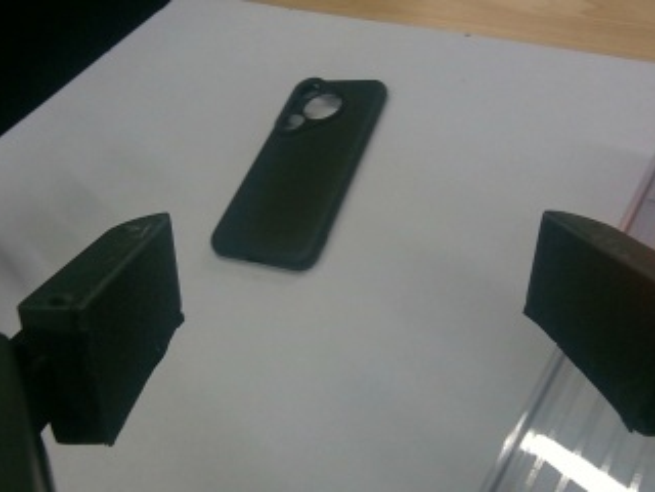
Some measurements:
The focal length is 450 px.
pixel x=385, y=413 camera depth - 206 mm
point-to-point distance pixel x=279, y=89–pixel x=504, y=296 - 259 mm
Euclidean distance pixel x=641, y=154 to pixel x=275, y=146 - 226 mm
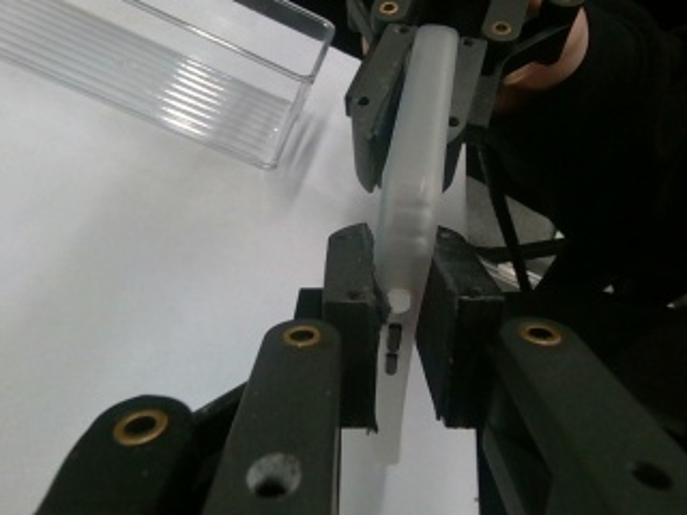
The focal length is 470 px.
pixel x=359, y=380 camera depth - 82 mm
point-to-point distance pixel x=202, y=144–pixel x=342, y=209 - 103 mm
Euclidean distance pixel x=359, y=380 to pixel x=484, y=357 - 22 mm
